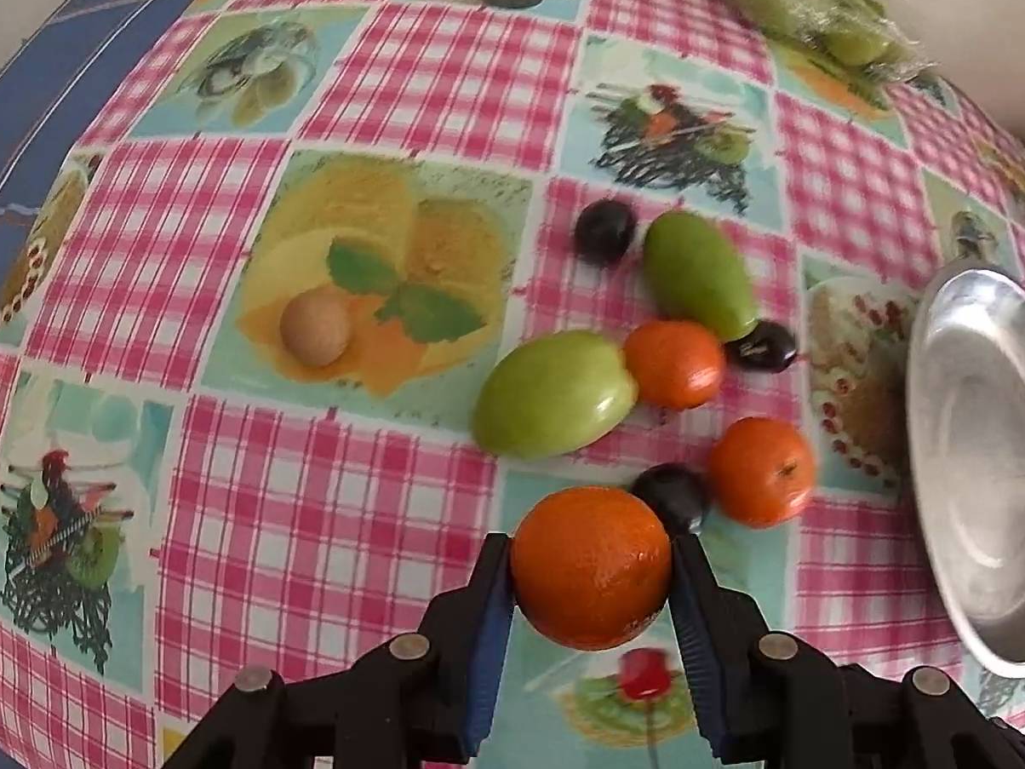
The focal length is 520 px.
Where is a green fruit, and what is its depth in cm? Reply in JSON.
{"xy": [563, 389], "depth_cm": 15.3}
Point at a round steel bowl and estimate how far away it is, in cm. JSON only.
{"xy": [1003, 424], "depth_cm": 24.8}
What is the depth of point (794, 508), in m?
0.17
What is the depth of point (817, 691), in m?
0.06
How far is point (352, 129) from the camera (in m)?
0.20
